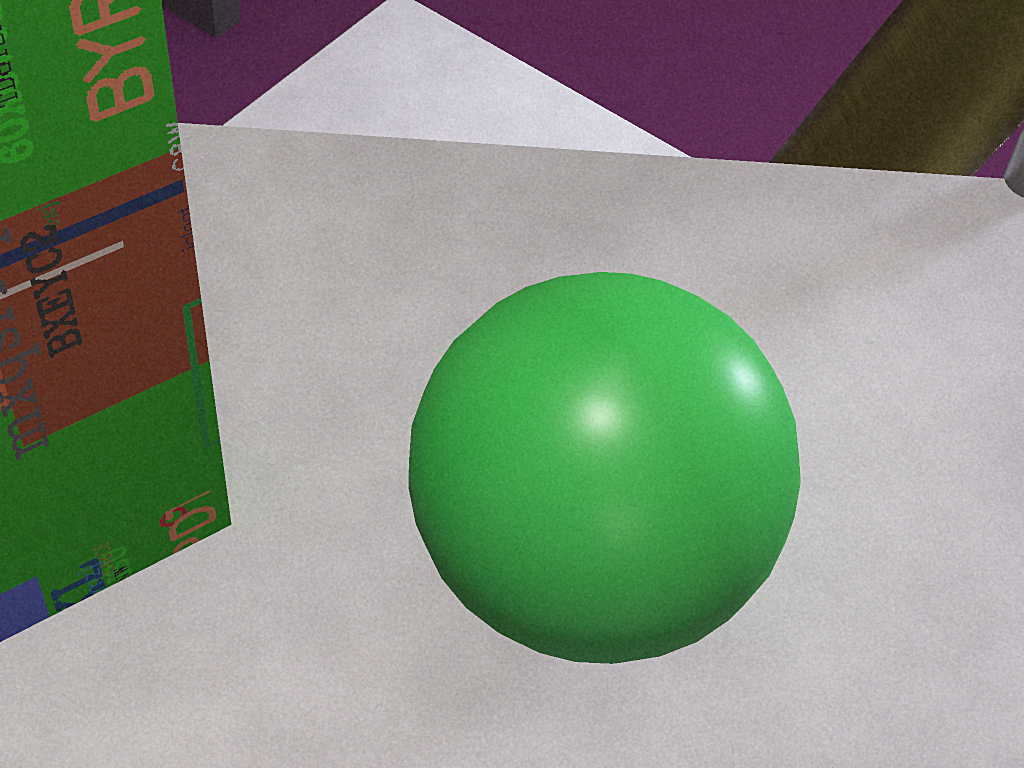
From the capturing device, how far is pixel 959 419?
1.221 ft

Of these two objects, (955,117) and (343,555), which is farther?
(955,117)

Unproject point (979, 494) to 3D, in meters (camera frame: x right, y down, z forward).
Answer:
(0.100, 0.024, 0.360)

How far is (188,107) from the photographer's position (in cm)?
205.2

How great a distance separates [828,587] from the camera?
0.344m

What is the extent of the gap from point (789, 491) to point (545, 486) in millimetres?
47

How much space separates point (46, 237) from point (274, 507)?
0.349 feet

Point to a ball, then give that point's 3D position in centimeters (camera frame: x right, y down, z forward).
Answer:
(604, 467), at (1.5, 1.4, 27.8)

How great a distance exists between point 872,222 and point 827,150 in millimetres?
127

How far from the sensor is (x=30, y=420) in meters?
0.283

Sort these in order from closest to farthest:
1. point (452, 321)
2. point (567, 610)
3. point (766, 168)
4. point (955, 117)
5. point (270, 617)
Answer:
point (567, 610) → point (270, 617) → point (452, 321) → point (766, 168) → point (955, 117)

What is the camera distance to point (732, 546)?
0.942 ft

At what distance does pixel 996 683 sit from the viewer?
33.3 cm

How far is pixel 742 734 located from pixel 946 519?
0.228 ft

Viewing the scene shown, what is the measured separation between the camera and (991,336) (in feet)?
1.270

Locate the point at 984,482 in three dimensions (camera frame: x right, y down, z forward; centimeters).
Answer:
(10.2, 2.1, 36.2)

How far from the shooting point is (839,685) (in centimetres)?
33.0

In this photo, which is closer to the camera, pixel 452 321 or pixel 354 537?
pixel 354 537
